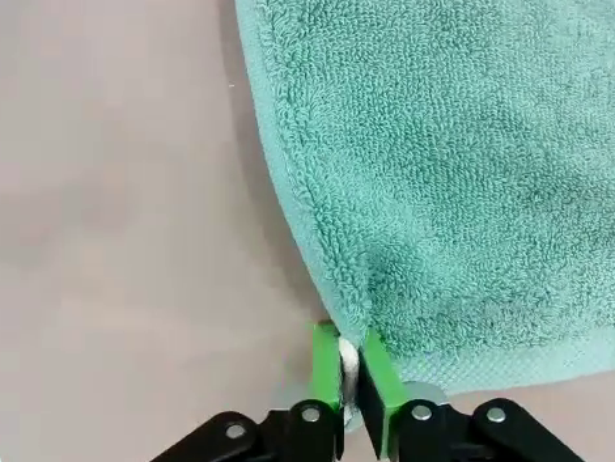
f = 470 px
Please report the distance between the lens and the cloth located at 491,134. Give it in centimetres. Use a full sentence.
The cloth located at 491,134 has a depth from the camera of 13.1 centimeters.
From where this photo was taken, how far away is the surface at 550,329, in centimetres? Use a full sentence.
The surface at 550,329 appears at a camera distance of 14.9 centimeters.
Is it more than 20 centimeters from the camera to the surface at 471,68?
No.
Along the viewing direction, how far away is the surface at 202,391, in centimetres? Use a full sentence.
The depth at the surface at 202,391 is 16.7 centimeters.
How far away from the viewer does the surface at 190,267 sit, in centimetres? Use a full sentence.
The depth of the surface at 190,267 is 15.2 centimeters.
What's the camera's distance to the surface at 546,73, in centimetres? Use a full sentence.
Measured from the camera, the surface at 546,73 is 12.5 centimeters away.
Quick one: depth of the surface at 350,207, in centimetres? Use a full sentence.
From the lens, the surface at 350,207 is about 13.6 centimeters away.
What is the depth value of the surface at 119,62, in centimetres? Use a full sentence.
The photo places the surface at 119,62 at a depth of 13.5 centimeters.
